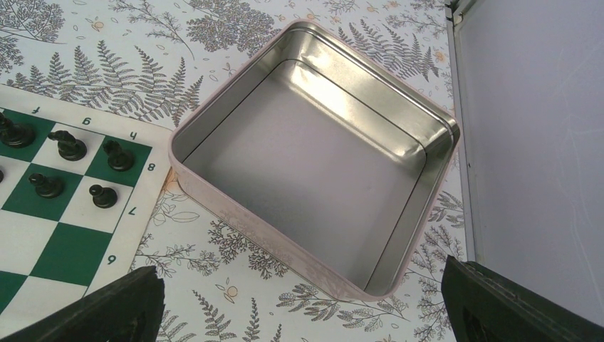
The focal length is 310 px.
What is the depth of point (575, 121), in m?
0.269
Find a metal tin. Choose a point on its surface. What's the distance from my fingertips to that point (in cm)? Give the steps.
Where the fingertips would meet: at (309, 282), depth: about 9.5 cm
Metal tin: at (311, 151), depth: about 29.0 cm
Forward = object depth - fingertip depth = 29.0 - 9.5 = 19.5 cm
Right of the fingertips: about 0.6 cm
Down from the fingertips: about -5.5 cm
Total distance = sqrt(forward^2 + right^2 + down^2) = sqrt(19.5^2 + 0.6^2 + (-5.5)^2) = 20.3 cm
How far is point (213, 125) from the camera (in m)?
0.262
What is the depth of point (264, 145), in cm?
28.0
